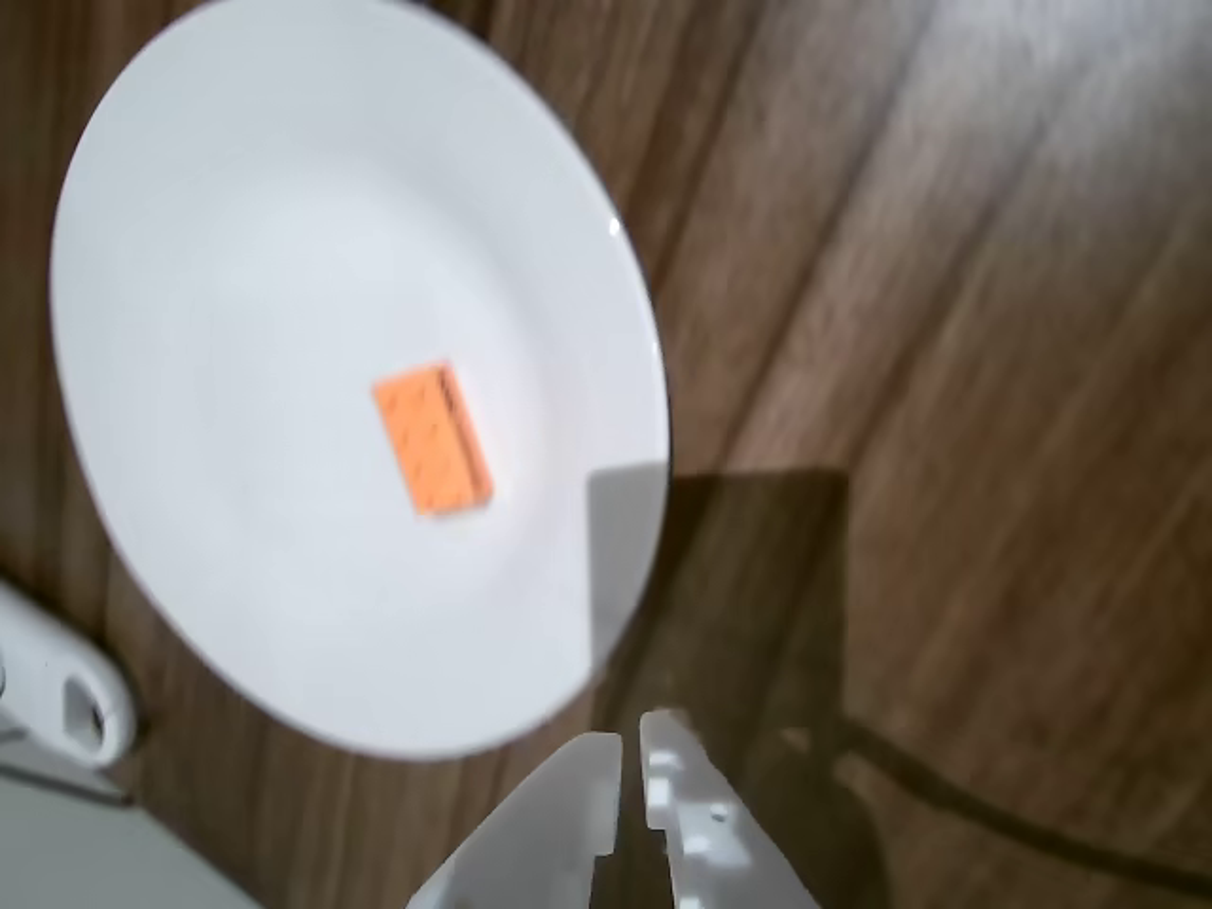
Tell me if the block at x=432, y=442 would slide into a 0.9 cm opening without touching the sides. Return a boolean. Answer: false
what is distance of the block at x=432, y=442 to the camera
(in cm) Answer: 15.9 cm
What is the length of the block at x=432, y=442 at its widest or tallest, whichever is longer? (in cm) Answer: 3.7 cm
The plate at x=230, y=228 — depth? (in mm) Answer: 181 mm
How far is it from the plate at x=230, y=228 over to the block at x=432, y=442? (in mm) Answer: 88 mm
